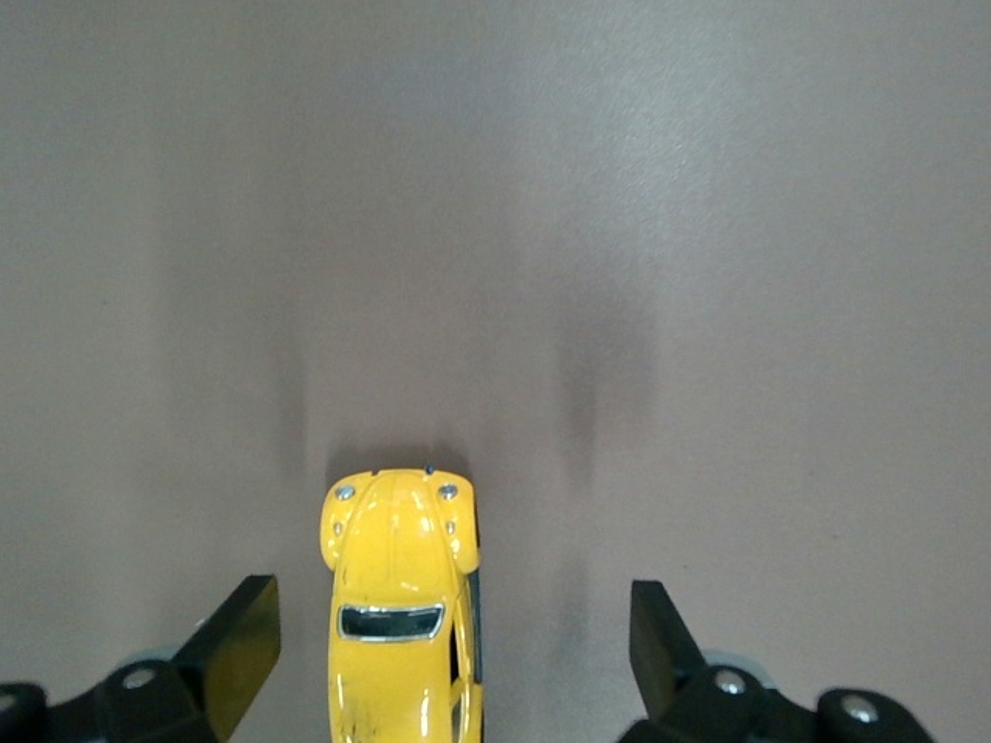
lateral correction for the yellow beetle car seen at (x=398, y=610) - Left
